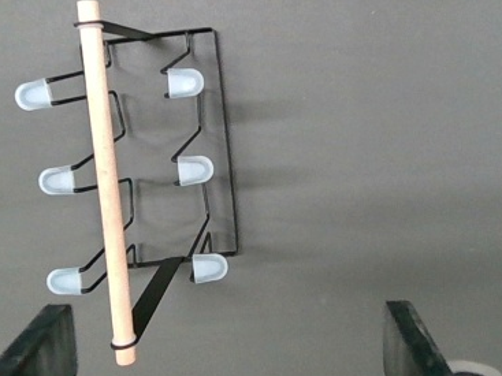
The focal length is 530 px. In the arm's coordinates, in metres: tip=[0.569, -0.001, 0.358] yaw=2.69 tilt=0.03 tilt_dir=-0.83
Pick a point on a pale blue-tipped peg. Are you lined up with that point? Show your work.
Pale blue-tipped peg: at (33, 96)
Where the gripper would land: (264, 170)
Offset right in the picture ≈ -0.156 m
Offset up in the picture ≈ 0.078 m
Picture right, in the arm's axes = (cos(yaw), sin(yaw)) = (cos(2.69), sin(2.69)) = (-0.900, 0.436)
Picture up, in the arm's axes = (-sin(yaw), cos(yaw)) = (-0.436, -0.900)
Move = offset right × picture right + offset up × picture up = -0.156 × (-0.900, 0.436) + 0.078 × (-0.436, -0.900) = (0.106, -0.138) m
New position = tip + move = (0.569, -0.001) + (0.106, -0.138) = (0.675, -0.139) m
Distance to move = √(0.106² + (-0.138)²) = 0.174 m
Lined up (within 0.02 m)? 0.174 ≥ 0.02, so no
